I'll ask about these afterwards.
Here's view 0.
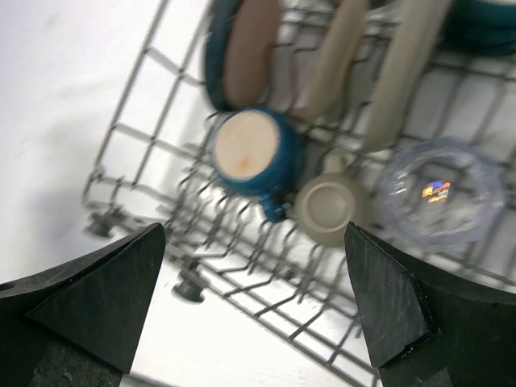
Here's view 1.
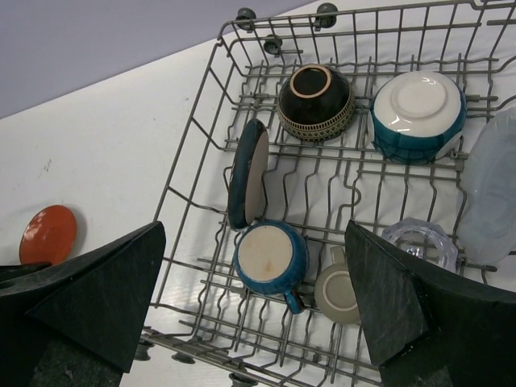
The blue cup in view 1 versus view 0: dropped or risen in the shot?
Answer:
dropped
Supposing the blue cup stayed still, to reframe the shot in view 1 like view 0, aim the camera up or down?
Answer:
down
